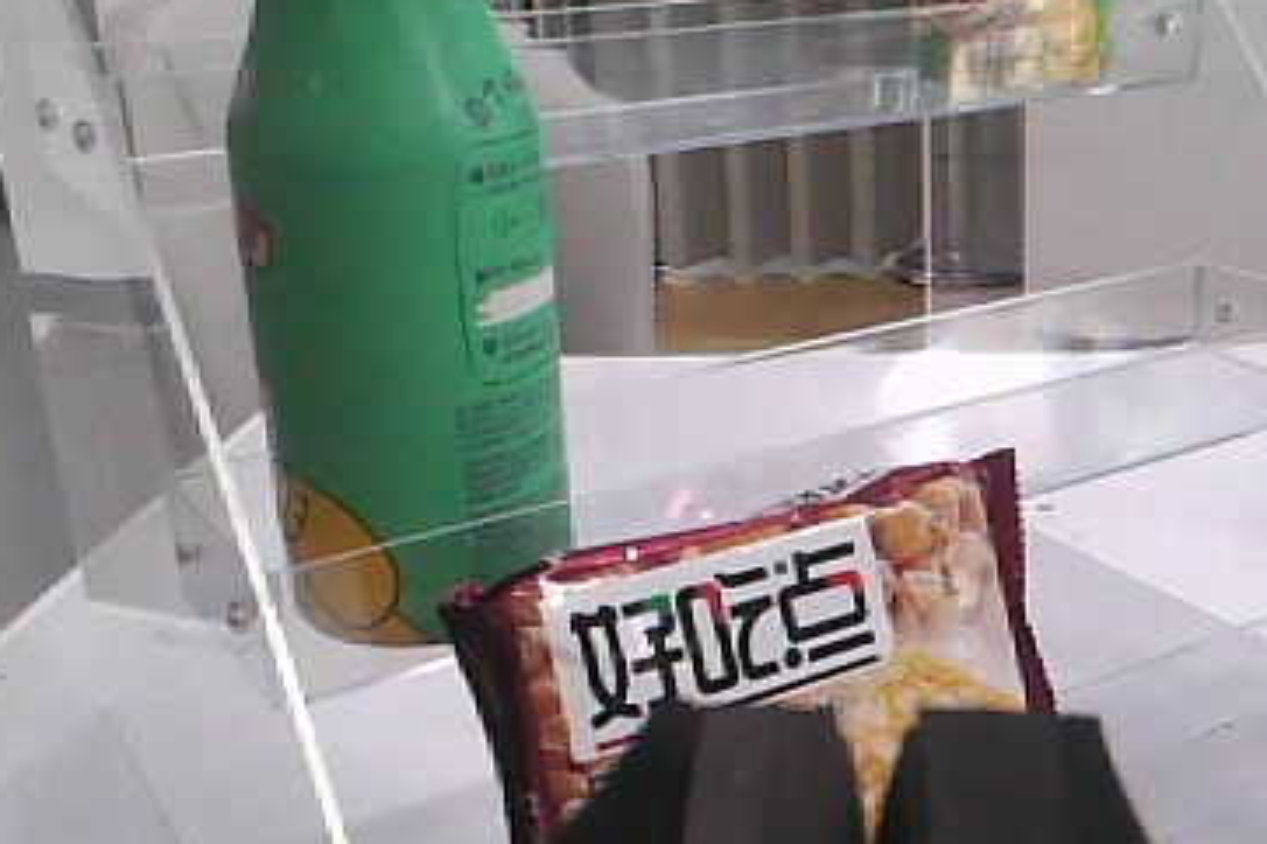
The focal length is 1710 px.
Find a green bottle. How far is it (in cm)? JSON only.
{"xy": [390, 183], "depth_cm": 35.2}
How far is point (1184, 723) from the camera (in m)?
0.549
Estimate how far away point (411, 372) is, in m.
0.366
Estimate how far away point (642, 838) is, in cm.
9.5
